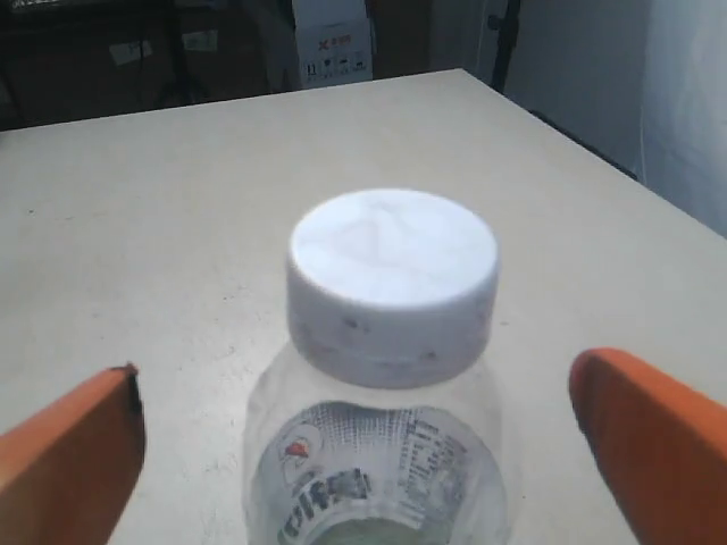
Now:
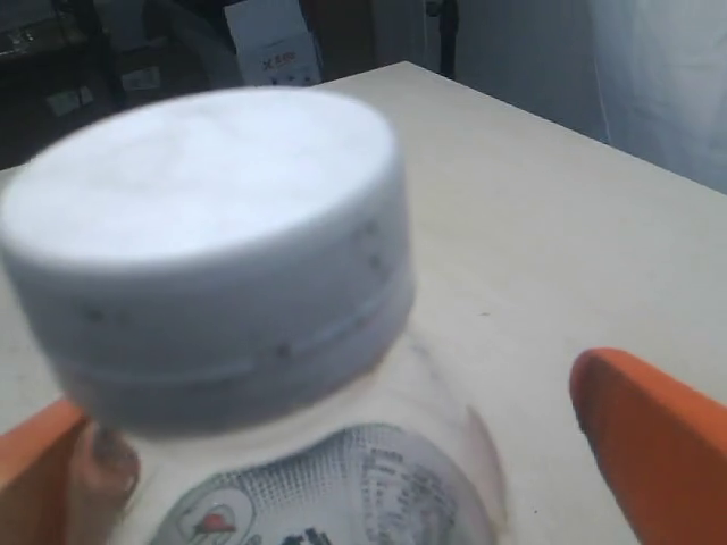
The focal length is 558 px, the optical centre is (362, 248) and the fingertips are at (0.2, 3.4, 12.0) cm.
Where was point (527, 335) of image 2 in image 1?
[536, 345]
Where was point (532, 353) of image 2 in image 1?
[537, 361]
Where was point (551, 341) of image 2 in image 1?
[556, 353]
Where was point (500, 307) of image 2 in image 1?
[517, 317]
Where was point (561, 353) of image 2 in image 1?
[563, 359]
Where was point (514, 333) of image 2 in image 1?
[525, 342]
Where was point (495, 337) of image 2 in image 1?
[508, 343]
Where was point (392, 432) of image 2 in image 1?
[440, 413]
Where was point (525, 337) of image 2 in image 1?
[534, 347]
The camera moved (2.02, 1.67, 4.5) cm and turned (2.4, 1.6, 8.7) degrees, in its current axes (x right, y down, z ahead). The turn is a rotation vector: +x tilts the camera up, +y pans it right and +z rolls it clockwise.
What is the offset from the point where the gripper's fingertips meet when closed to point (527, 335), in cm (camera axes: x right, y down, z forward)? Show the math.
Same point in image 1: (536, 345)
Lens distortion: small
Without the rotation = (536, 345) rotated by (-2.4, -1.6, -8.7) degrees = (535, 342)
Shift in x = 535 - 527 = 8 px, too small to triangulate
Depth ~ 35.0 cm
Right of the camera = (x - centre x) * depth / focal length = (527 - 362) * 35.0 / 558 = 10.3 cm
Down from the camera = (y - centre y) * depth / focal length = (335 - 248) * 35.0 / 558 = 5.5 cm
From the fingertips = (right, down, depth) - fingertips = (10.3, 5.5, 35.0) - (0.2, 3.4, 12.0) = (10.1, 2.1, 23.0) cm
Between the fingers? no
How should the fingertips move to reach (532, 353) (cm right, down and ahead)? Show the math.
Same point in image 1: (537, 361)
Lens distortion: small
Without the rotation = (537, 361) rotated by (-2.4, -1.6, -8.7) degrees = (538, 358)
Shift in x = 538 - 532 = 6 px, too small to triangulate
Depth ~ 33.7 cm
Right of the camera = (x - centre x) * depth / focal length = (532 - 362) * 33.7 / 558 = 10.3 cm
Down from the camera = (y - centre y) * depth / focal length = (353 - 248) * 33.7 / 558 = 6.3 cm
From the fingertips = (right, down, depth) - fingertips = (10.3, 6.3, 33.7) - (0.2, 3.4, 12.0) = (10.1, 2.9, 21.7) cm
Between the fingers? no
